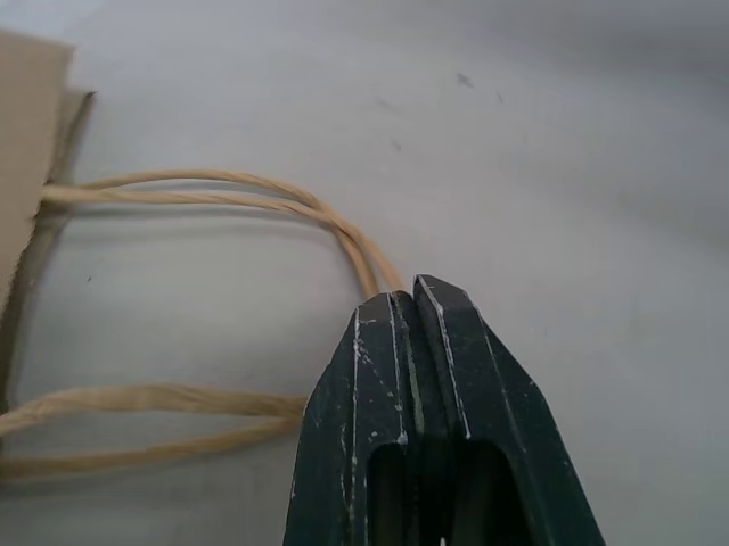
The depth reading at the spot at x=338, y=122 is 15.3 cm.
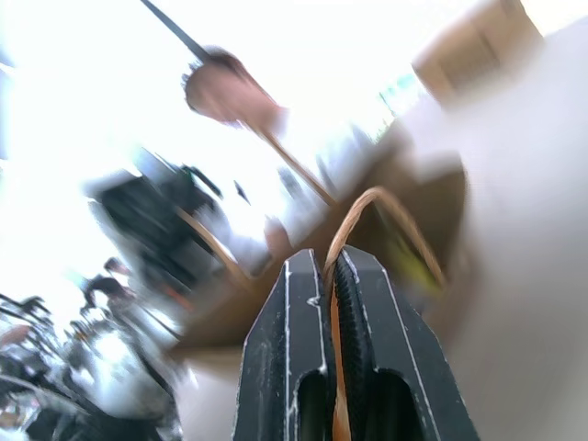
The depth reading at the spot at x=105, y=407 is 31.6 cm.
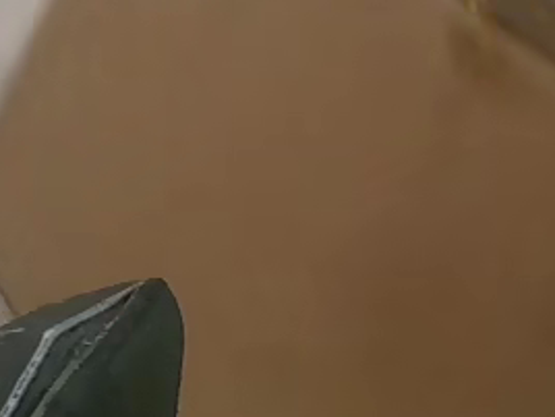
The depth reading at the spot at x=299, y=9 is 16.6 cm.
